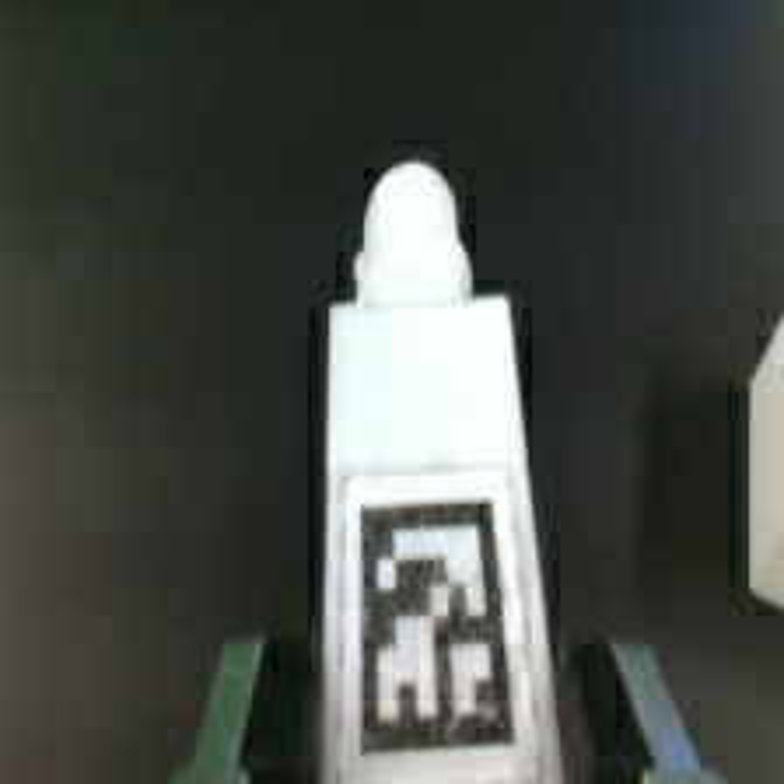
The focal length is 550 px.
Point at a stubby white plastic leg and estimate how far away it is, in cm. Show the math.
Pixel: (435, 649)
Opposite edges: (330, 474), (526, 474)
Apparent size = 526 - 330 = 196 px
True size ≈ 2.9 cm
Depth = focal length * true size / apparent size = 550 * 2.9 / 196 = 8.1 cm
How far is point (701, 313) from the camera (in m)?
0.134
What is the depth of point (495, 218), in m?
0.144
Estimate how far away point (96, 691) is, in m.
0.106
